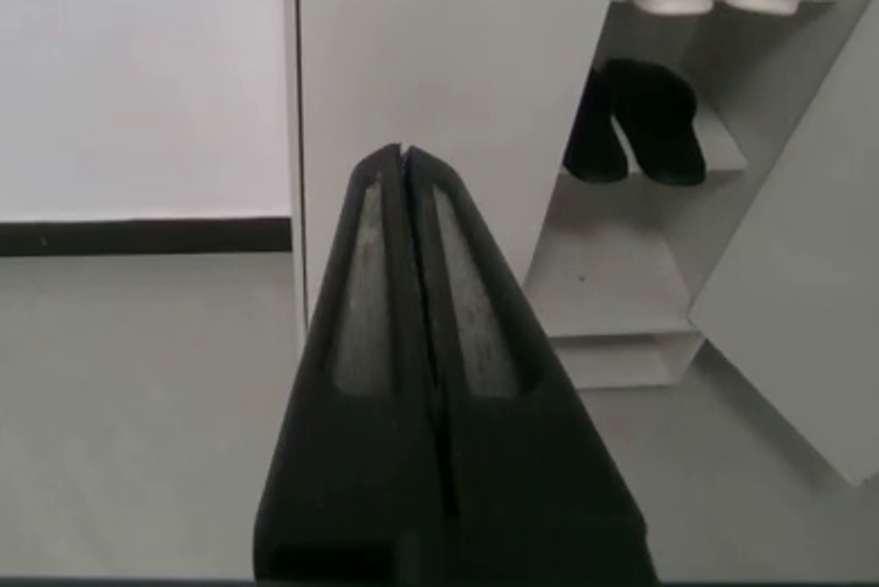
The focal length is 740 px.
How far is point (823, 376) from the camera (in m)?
0.839
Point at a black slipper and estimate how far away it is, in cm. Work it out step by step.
Position in the image: (653, 95)
Edge pixels: (622, 129), (693, 113)
Span in the image = sqrt((693 - 622)^2 + (129 - 113)^2) = 73 px
Real span ≈ 9.3 cm
Distance from the camera = focal length * real span / span in the image = 740 * 9.3 / 73 = 94.3 cm
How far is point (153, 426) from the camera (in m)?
1.066
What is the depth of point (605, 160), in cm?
88.6
